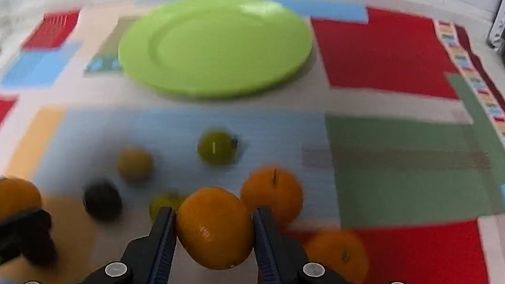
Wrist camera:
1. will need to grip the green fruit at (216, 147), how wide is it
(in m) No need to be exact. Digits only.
0.03
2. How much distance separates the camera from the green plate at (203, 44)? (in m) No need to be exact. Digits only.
0.33
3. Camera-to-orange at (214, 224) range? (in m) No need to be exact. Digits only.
0.10
